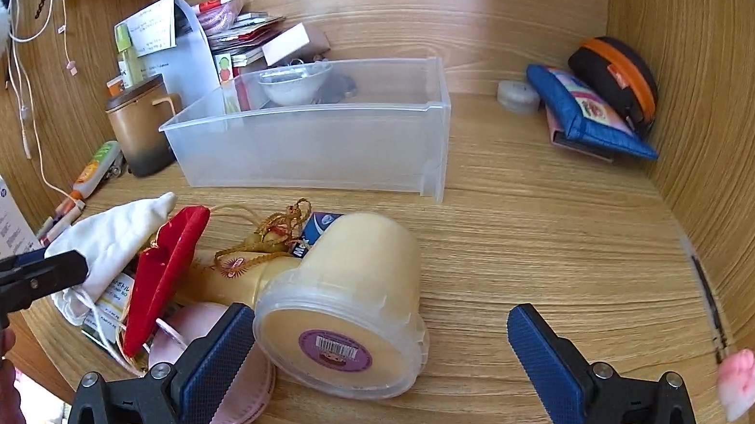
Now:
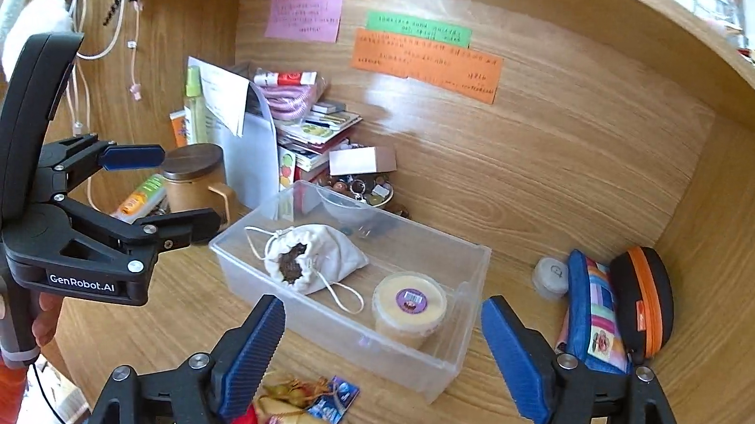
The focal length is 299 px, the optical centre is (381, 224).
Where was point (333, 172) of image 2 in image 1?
[270, 61]
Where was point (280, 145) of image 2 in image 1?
[214, 52]
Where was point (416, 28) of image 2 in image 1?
out of view
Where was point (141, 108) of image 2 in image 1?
[79, 84]
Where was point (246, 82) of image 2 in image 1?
[171, 1]
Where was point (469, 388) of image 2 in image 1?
[480, 181]
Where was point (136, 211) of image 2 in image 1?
[91, 177]
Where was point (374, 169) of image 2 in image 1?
[307, 41]
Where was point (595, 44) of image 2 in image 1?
out of view
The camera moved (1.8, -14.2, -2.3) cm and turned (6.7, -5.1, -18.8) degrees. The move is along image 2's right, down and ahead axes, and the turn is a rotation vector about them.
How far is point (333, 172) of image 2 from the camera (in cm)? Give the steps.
Same point in image 1: (270, 61)
Lens distortion: too large to triangulate
Estimated depth ≈ 40.5 cm
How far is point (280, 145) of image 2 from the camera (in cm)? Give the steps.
Same point in image 1: (214, 52)
Lens distortion: too large to triangulate
Estimated depth ≈ 37.7 cm
